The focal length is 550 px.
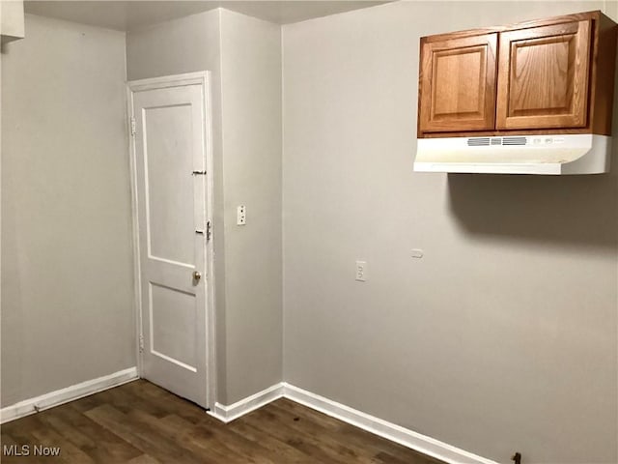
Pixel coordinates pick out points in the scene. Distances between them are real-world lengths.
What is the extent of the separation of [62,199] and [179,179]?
769 millimetres

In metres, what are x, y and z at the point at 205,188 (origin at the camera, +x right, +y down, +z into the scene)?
(-0.64, -0.27, 3.43)

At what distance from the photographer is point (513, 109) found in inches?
89.9

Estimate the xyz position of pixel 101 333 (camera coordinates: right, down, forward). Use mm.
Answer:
(-1458, 717, 3887)

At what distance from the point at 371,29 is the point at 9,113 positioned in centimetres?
218

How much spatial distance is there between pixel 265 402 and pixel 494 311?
1.71 metres

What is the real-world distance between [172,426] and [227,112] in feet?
6.36

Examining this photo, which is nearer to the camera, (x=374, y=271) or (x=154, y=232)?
(x=374, y=271)

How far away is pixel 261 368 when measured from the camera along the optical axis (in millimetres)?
3680

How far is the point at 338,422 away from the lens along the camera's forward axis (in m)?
3.45

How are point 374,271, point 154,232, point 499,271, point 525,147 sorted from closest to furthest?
point 525,147, point 499,271, point 374,271, point 154,232

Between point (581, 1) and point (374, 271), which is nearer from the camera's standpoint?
point (581, 1)

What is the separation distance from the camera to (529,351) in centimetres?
269

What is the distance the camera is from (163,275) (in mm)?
3807

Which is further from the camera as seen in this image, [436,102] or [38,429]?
[38,429]

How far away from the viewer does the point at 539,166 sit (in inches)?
85.4

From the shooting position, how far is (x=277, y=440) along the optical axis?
3248 millimetres

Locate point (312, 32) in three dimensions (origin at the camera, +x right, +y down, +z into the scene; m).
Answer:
(0.02, -1.22, 3.37)

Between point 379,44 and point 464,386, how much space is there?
6.30 ft

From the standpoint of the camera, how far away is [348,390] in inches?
137

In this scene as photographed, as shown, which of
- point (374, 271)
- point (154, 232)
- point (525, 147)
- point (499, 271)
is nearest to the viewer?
point (525, 147)

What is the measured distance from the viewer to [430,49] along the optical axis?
2490 mm

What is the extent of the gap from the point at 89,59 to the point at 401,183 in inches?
87.1
